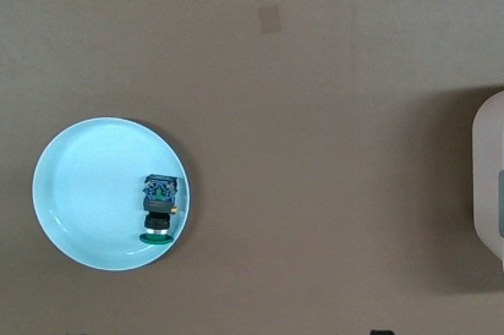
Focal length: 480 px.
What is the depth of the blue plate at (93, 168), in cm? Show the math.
Physical size ≈ 18.3 cm
Edges: (111, 117), (111, 269)
Apparent size = 269 − 117 = 152 px
Depth = focal length × physical size / apparent size = 480 × 18.3 / 152 = 57.8 cm
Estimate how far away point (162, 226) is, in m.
0.548
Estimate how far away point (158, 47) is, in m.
0.546
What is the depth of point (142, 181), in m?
0.568
